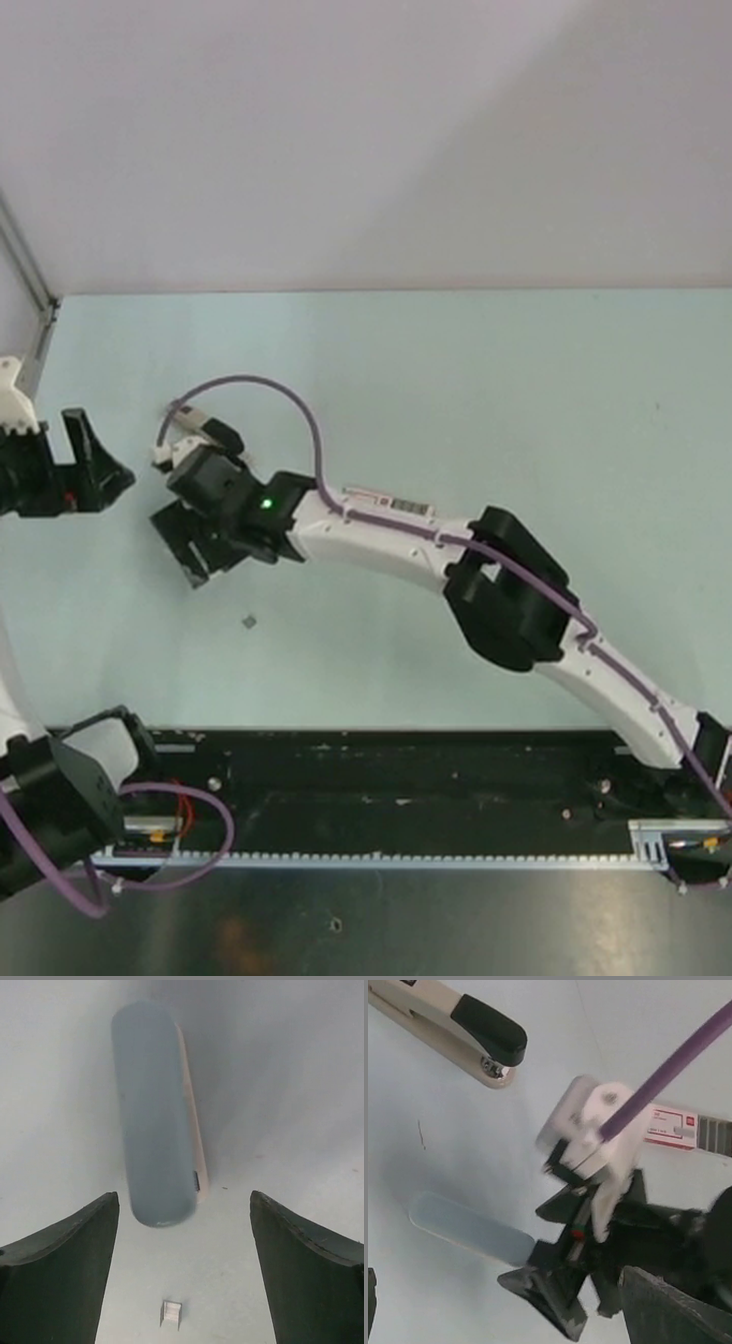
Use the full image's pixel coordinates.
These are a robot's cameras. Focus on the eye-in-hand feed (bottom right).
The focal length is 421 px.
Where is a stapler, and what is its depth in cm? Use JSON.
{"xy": [442, 1022], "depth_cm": 35.0}
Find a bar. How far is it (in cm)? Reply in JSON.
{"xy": [470, 1230], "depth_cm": 33.1}
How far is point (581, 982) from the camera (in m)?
0.430
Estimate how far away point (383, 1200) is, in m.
0.355
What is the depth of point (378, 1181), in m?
0.355
